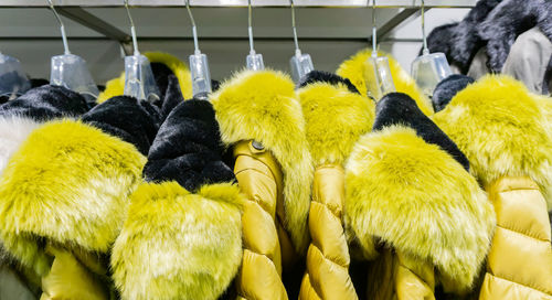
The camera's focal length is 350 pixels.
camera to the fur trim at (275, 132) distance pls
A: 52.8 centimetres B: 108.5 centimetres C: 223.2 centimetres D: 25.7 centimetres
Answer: A
